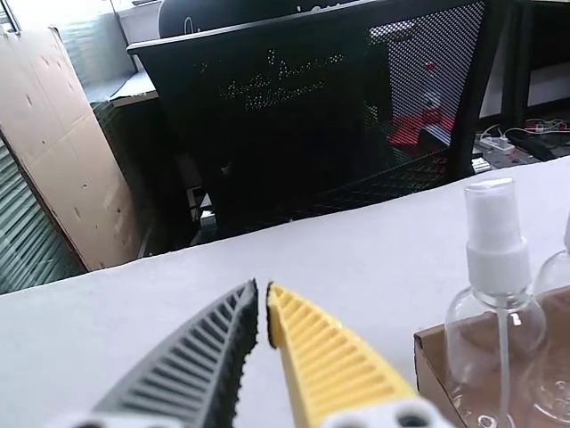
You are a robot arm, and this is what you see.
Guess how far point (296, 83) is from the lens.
I'd say 19.7 in.
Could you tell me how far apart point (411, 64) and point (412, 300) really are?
12.7 in
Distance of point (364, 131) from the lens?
About 22.4 in from the camera.
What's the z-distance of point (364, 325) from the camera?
Estimated at 12.0 in.
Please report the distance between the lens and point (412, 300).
12.5 in.
